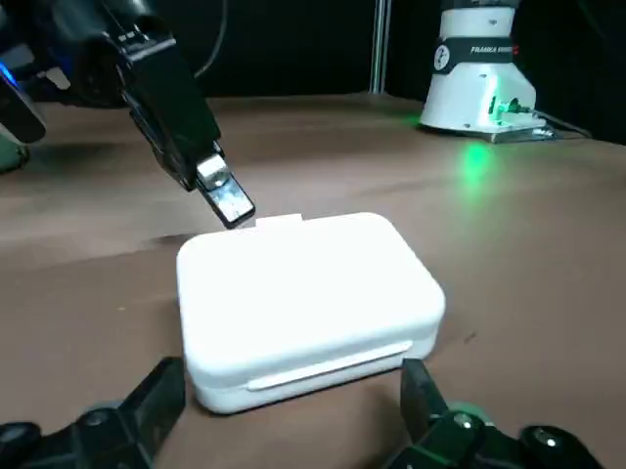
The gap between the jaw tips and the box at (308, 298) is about 1.1 in.
